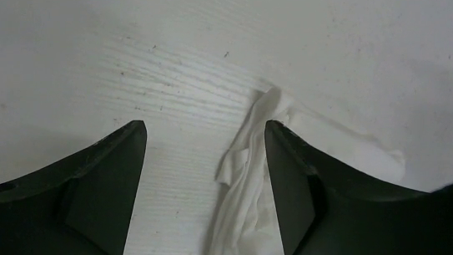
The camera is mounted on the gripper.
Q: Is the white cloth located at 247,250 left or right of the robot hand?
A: Right.
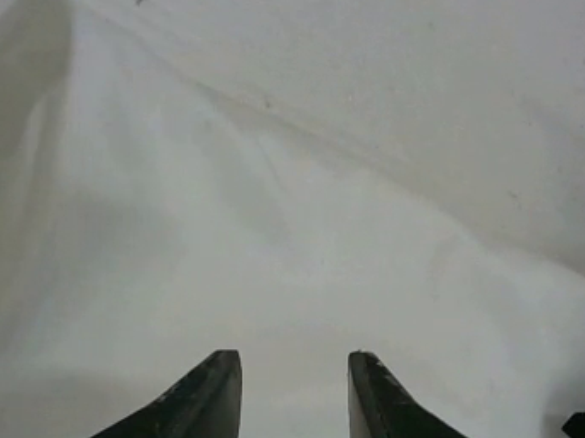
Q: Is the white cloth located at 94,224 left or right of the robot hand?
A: Left.
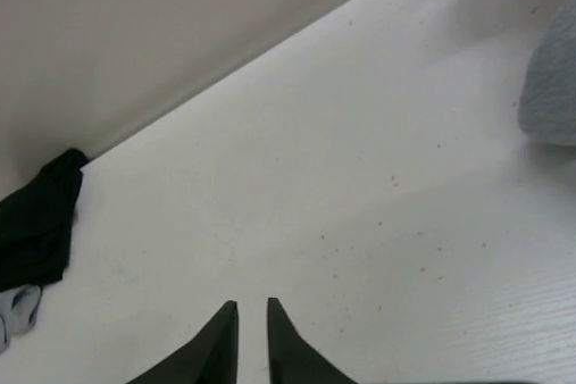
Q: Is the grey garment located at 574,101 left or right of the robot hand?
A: Right.
